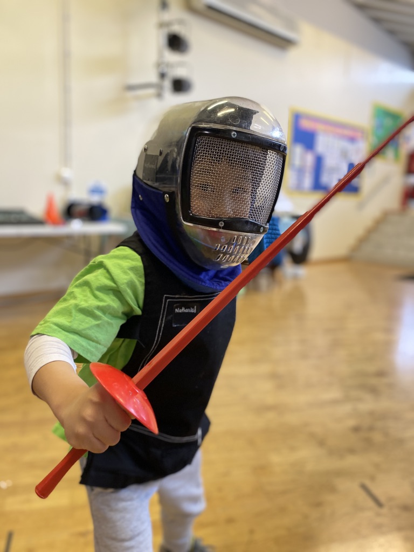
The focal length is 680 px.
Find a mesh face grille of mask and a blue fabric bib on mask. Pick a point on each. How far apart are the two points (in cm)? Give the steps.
Mesh face grille of mask: pixel (233, 180), depth ~ 109.7 cm
Blue fabric bib on mask: pixel (167, 243), depth ~ 115.2 cm
Gap across the image ~ 14.9 cm
Depth gap = 115.2 - 109.7 = 5.5 cm
Total distance = sqrt(gap across the image**2 + depth gap**2) = sqrt(14.9**2 + 5.5**2) = 15.9 cm
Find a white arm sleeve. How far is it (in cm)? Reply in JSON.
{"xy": [46, 353], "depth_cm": 101.2}
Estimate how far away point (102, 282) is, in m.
1.080
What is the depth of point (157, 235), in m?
1.151
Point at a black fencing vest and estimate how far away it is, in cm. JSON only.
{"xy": [168, 385], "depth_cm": 117.3}
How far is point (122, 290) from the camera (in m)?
1.084
